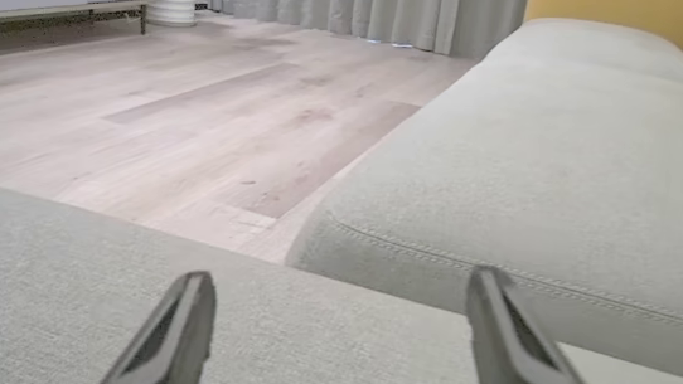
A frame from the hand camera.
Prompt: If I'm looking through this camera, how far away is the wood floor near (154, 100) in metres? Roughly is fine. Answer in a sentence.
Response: It's 2.0 meters away.

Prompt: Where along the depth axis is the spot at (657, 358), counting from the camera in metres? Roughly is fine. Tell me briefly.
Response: 0.5 meters, roughly.

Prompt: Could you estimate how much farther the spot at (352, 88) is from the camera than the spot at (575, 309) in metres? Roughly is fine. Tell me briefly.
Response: by 2.0 meters

